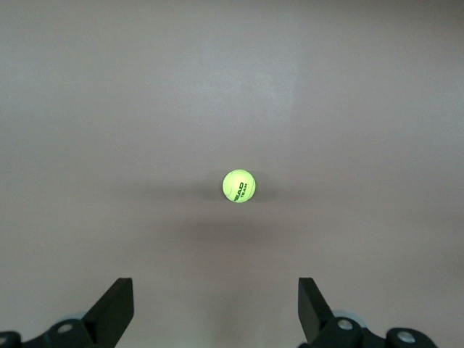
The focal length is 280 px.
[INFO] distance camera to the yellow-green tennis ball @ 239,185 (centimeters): 58.3
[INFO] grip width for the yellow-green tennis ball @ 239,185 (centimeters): 6.9
